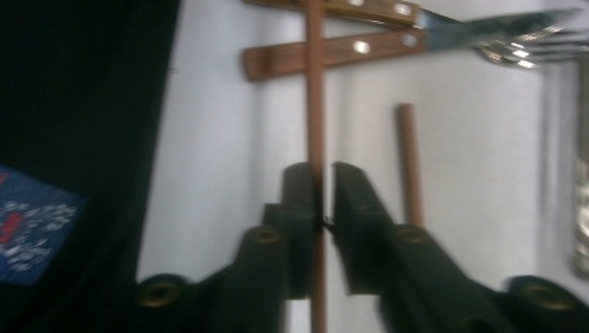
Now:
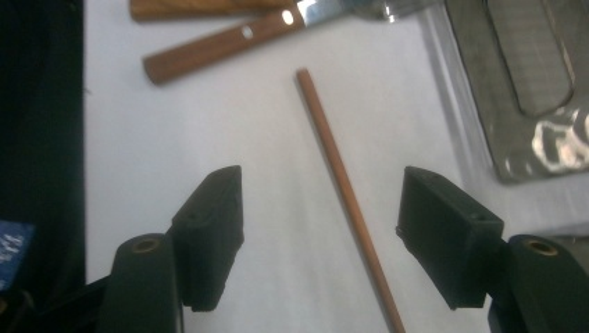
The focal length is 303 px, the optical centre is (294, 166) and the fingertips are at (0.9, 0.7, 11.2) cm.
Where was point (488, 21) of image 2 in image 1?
out of view
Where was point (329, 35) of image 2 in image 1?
[443, 67]
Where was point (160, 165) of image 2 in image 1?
[235, 172]
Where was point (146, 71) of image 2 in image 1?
[244, 63]
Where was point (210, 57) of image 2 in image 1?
[317, 65]
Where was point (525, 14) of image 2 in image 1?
out of view
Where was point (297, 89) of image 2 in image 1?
[395, 122]
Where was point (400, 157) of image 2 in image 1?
[480, 222]
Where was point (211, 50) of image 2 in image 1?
[320, 58]
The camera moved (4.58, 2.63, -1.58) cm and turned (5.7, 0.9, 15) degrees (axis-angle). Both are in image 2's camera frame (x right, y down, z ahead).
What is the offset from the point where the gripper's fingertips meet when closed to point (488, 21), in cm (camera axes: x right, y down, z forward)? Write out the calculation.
In image 1: out of view, so can't triangulate
Depth by eye: about 18.2 cm
Right of the camera: about 11.8 cm
Down from the camera: about -8.8 cm
Offset = (right, down, depth) - fingertips = (11.8, -8.8, 18.2) - (0.9, 0.7, 11.2) = (10.9, -9.5, 7.0) cm
Between the fingers? no
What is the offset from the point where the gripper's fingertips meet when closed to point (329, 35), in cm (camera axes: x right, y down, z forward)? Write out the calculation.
In image 1: (443, 67)
Lens distortion: small
With the camera's turn undone = (443, 67) rotated by (-5.7, -0.9, -15) degrees = (407, 67)
Shift in x = 407 - 329 = 78 px
Pixels from centre = 407 - 294 = 113 px
Depth = (focal length * move right - pixels from centre * move ahead) / shift = (303 * 4.58 - 113 * (-1.58)) / 78 = (1387.74 - (-178.54)) / 78 = 1566.28 / 78 = 20.1 cm
Right of the camera = (x - centre x) * depth / focal length = (329 - 294) * 20.1 / 303 = 2.3 cm
Down from the camera = (y - centre y) * depth / focal length = (35 - 166) * 20.1 / 303 = -8.7 cm
Offset = (right, down, depth) - fingertips = (2.3, -8.7, 20.1) - (0.9, 0.7, 11.2) = (1.4, -9.4, 8.9) cm
Between the fingers? no
